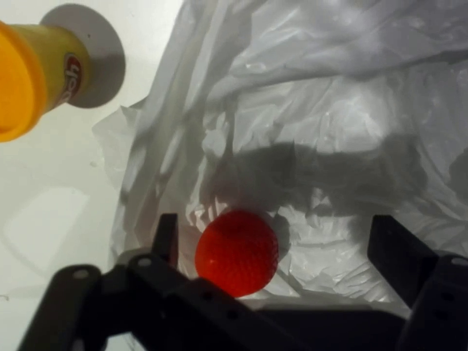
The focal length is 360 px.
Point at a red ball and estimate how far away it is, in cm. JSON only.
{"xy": [237, 253], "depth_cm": 17.3}
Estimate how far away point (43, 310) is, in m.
0.092
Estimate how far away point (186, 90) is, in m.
0.170
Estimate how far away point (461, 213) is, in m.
0.168
